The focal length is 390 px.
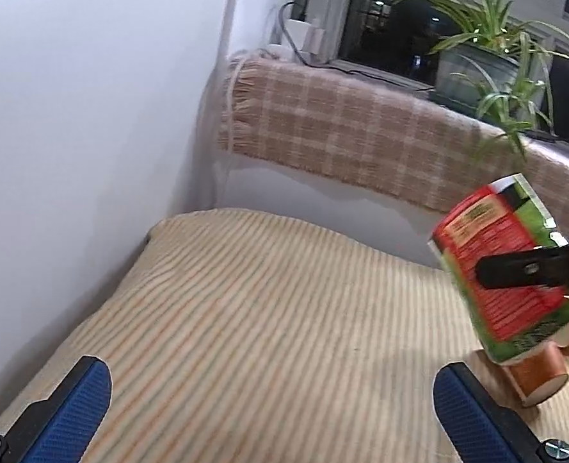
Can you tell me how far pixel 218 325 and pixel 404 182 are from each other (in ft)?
1.077

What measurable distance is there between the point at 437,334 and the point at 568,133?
3.819ft

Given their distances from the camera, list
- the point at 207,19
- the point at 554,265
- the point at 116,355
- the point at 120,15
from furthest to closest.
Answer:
the point at 207,19, the point at 120,15, the point at 116,355, the point at 554,265

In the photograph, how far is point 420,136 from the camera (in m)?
0.485

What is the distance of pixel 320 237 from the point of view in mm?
504

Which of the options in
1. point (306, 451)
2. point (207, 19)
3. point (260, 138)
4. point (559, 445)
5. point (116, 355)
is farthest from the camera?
point (260, 138)

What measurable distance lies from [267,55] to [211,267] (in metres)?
0.354

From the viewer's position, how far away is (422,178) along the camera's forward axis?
50.5 cm

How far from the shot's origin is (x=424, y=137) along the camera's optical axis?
48.5cm

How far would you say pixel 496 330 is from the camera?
0.195 metres

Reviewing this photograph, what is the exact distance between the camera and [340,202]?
55.1 centimetres

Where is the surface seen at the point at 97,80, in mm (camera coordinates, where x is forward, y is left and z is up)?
(298, 161, 134)

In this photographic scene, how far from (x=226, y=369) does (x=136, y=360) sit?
0.067 metres

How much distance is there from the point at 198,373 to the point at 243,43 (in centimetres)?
48.3

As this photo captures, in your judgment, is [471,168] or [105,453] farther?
[471,168]

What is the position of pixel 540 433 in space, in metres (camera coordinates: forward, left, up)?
(0.263, -0.233, -0.176)

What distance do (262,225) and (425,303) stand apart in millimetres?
222

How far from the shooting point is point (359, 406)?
269 millimetres

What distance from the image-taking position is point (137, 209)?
43.4cm

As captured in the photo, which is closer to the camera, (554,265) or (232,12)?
(554,265)

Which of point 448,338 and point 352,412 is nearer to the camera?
point 352,412

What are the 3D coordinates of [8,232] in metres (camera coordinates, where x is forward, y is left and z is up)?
(0.246, 0.210, 0.002)

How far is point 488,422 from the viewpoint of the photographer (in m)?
0.075
